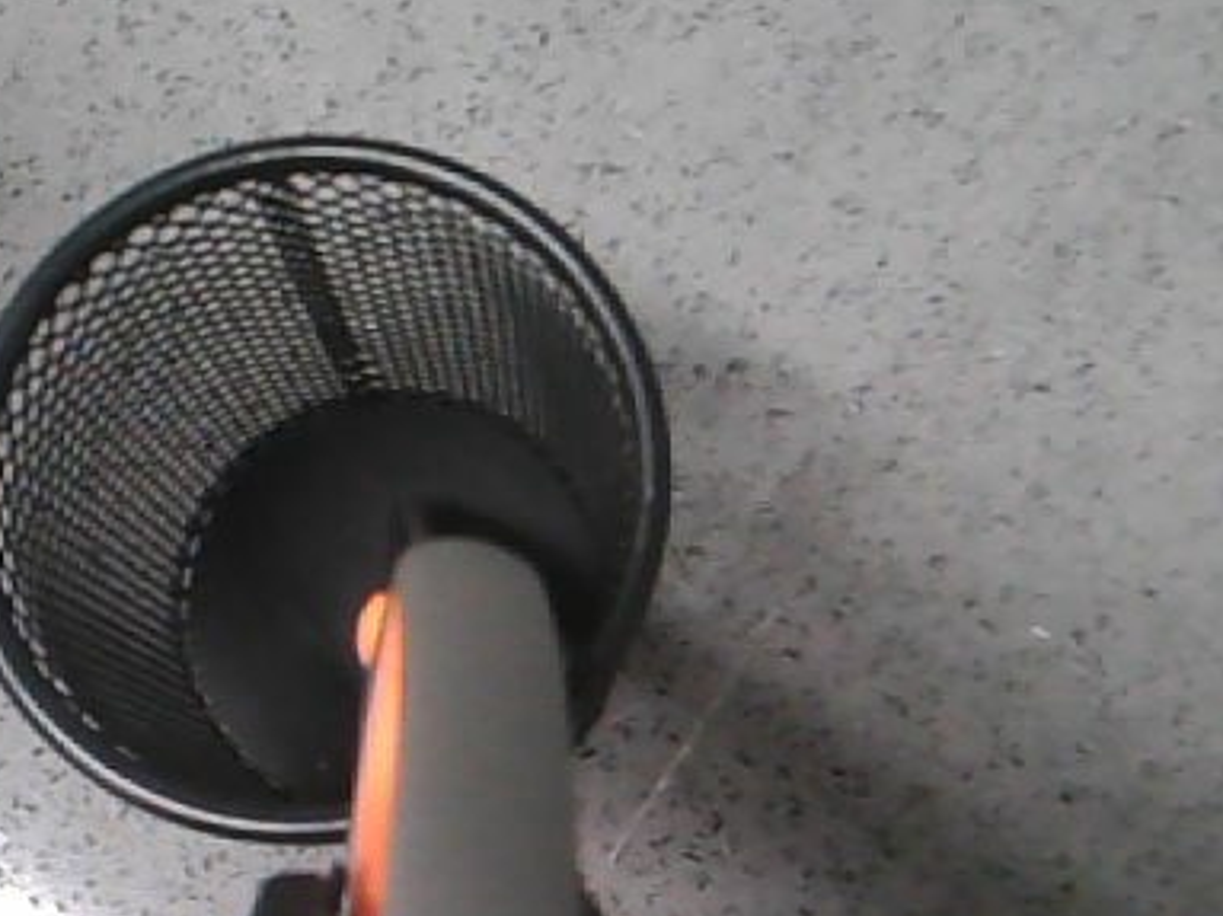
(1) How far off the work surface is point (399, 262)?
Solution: Relative to the work surface, the height of point (399, 262) is 6.9 cm.
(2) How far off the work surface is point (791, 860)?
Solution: Measured up from the work surface, point (791, 860) is at 0.0 cm.
